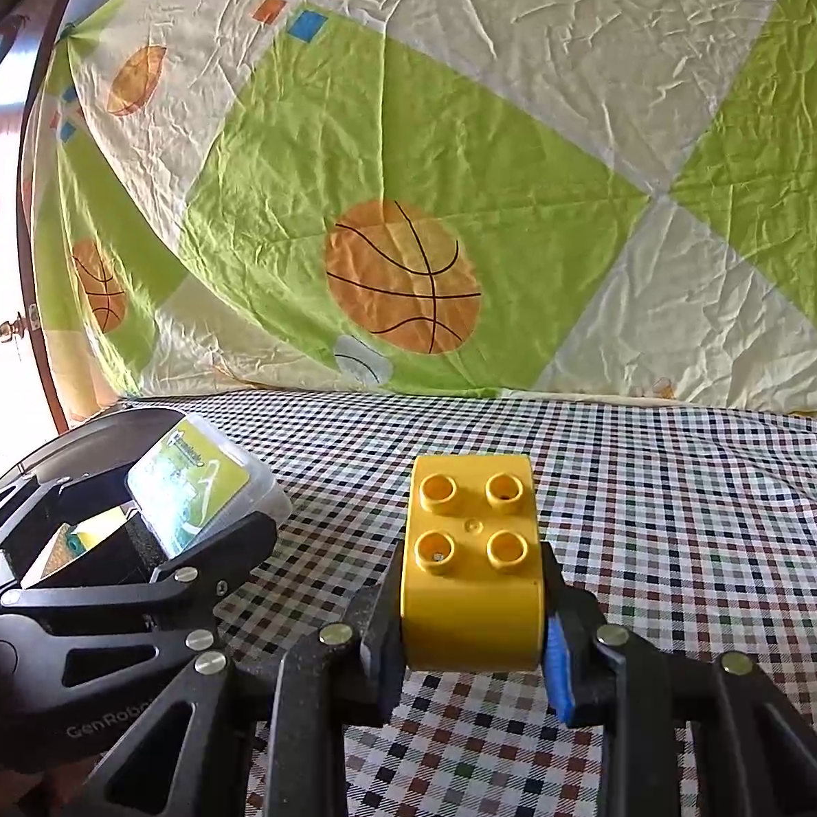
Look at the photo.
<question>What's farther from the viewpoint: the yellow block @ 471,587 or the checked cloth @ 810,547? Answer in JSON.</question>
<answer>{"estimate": "checked cloth"}</answer>
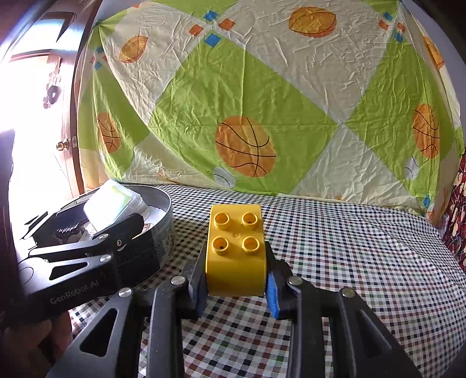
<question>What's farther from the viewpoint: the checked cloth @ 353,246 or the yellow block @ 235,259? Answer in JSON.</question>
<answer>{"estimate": "checked cloth"}</answer>
